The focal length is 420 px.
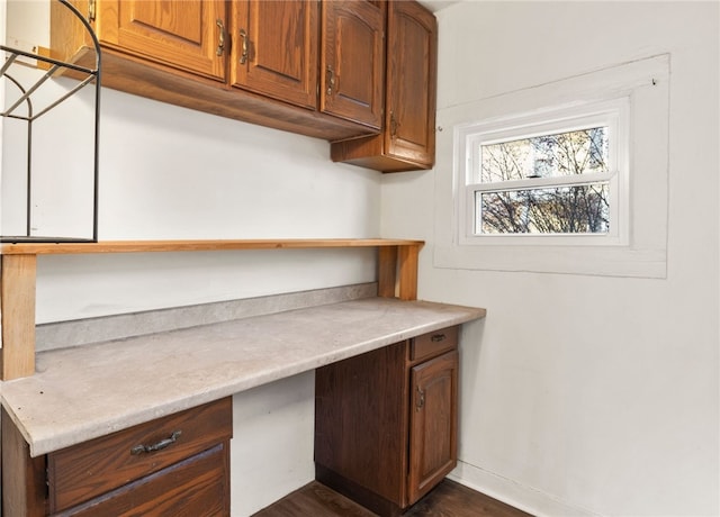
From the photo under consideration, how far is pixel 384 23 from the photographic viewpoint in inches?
76.4

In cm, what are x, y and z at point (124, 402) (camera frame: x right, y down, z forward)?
(-51, 31, 90)

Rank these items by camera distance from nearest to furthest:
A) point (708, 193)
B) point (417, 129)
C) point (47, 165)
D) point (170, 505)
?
point (170, 505) < point (47, 165) < point (708, 193) < point (417, 129)

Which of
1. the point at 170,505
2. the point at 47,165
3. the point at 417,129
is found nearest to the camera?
the point at 170,505

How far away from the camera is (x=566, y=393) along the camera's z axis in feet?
6.02

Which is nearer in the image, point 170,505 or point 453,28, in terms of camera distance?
point 170,505

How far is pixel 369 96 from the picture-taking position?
1858mm

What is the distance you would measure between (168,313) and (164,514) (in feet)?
2.37

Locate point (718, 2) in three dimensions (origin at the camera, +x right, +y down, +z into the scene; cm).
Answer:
(127, -91, 148)

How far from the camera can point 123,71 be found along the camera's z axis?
1.24 meters

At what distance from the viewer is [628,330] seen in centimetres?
168

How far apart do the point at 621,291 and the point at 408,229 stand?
1071 mm

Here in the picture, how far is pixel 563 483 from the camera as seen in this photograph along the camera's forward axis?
184 cm

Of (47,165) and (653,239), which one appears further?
(653,239)

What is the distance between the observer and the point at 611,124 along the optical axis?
1753mm

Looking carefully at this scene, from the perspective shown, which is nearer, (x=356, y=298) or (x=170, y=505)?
(x=170, y=505)

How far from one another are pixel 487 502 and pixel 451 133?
183 centimetres

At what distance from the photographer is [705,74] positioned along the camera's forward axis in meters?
1.51

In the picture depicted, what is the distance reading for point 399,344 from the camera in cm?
174

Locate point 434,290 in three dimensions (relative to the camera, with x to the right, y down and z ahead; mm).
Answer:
(403, 173, 2248)

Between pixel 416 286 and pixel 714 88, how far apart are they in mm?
1472

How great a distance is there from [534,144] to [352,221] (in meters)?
0.99

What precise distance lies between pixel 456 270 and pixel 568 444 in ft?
3.04
